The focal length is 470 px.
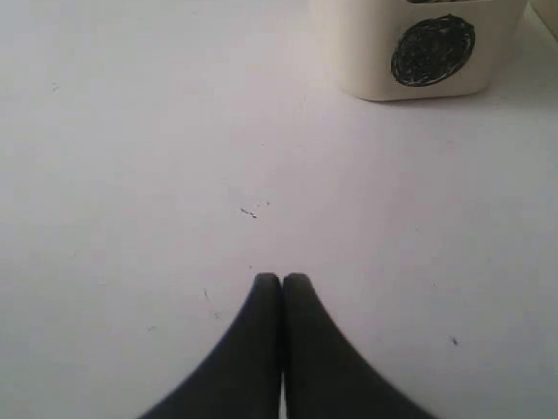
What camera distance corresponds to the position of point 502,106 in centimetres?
42.9

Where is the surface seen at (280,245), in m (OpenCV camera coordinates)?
(0.001, 0.024, 0.313)

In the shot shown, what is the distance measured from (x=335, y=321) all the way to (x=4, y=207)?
244 mm

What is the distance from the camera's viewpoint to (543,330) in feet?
0.891

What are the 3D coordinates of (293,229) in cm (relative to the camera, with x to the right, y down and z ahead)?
(1.0, 1.3, 32.4)

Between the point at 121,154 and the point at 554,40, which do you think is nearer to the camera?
the point at 121,154

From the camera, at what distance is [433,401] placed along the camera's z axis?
244 millimetres

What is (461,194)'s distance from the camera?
349mm

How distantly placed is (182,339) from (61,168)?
185 millimetres

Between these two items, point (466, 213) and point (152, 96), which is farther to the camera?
point (152, 96)

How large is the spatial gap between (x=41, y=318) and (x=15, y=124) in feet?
0.693

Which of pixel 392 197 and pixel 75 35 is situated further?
pixel 75 35

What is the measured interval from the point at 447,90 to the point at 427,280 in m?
0.205

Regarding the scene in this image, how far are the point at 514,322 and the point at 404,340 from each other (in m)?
0.065

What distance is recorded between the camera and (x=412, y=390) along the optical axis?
247mm

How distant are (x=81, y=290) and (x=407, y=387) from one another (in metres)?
0.192

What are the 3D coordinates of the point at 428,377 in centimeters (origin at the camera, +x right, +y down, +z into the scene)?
(7.6, 8.6, 25.2)

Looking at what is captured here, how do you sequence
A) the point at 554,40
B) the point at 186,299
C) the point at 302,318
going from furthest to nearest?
the point at 554,40 > the point at 186,299 > the point at 302,318

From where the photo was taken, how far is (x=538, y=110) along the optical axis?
42.5cm

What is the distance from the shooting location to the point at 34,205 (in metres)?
0.340

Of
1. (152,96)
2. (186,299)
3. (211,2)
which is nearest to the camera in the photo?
(186,299)

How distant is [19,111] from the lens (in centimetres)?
42.4

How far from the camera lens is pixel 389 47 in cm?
37.9
